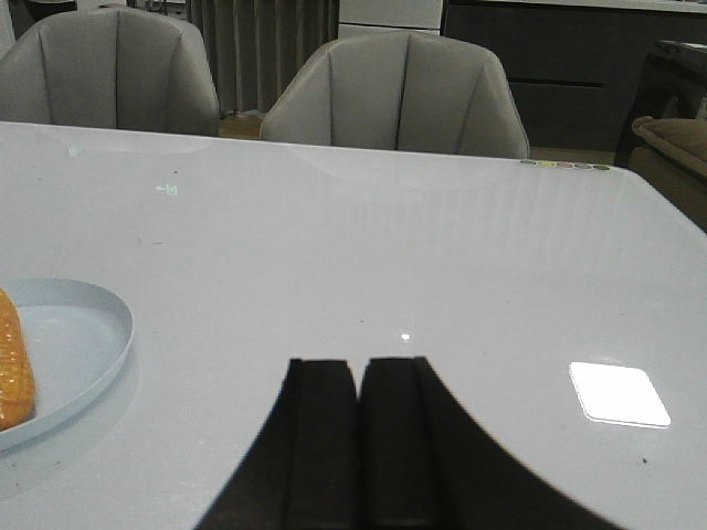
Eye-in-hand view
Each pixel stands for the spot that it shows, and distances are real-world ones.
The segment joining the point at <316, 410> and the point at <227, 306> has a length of 14.9 in.
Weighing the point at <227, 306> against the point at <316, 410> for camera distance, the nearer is the point at <316, 410>.
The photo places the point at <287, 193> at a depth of 27.5 in.
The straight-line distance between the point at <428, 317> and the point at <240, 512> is 15.7 in.
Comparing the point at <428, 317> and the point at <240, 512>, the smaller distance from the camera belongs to the point at <240, 512>.
